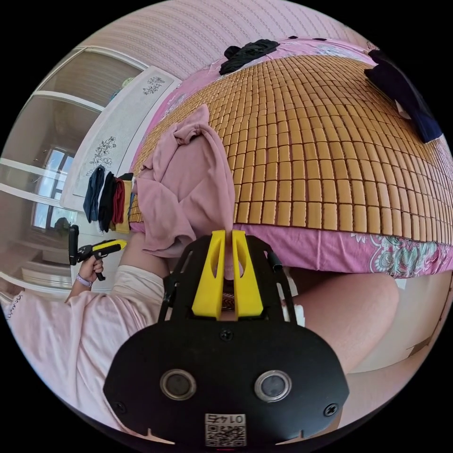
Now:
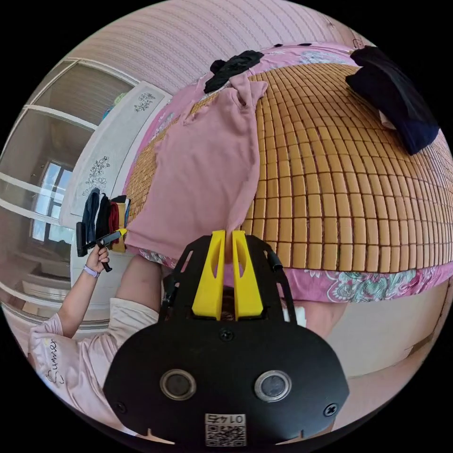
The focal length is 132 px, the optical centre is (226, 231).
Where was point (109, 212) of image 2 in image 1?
[114, 189]
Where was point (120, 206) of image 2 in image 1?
[126, 184]
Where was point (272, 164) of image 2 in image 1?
[306, 130]
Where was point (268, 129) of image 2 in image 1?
[296, 102]
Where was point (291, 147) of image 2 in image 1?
[322, 118]
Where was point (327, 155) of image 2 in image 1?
[357, 128]
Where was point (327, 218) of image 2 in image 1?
[365, 181]
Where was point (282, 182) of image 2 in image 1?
[318, 146]
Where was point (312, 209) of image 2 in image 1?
[351, 171]
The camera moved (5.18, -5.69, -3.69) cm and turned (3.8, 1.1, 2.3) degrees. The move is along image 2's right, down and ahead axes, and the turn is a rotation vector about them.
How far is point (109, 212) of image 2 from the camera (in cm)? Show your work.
Same point in image 1: (114, 189)
Lens distortion: too large to triangulate
Depth by eye: about 58.5 cm
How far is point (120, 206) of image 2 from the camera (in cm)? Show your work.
Same point in image 1: (126, 184)
Lens distortion: too large to triangulate
Depth by eye: about 64.2 cm
